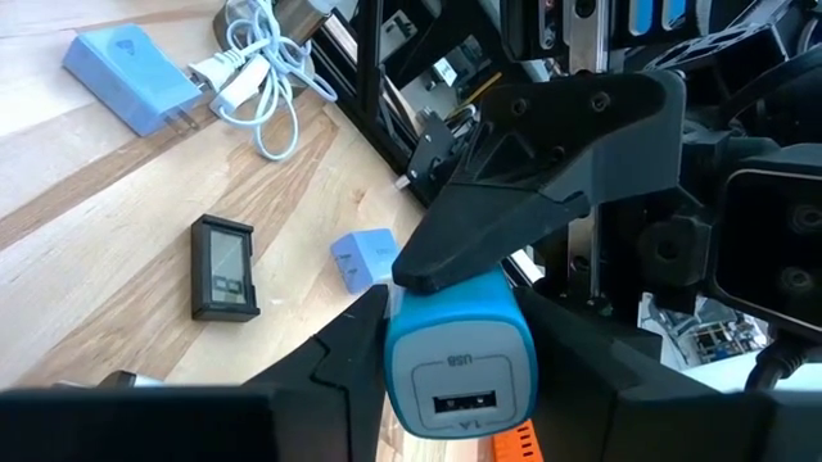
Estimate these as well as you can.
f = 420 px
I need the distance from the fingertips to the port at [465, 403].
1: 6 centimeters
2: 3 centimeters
2
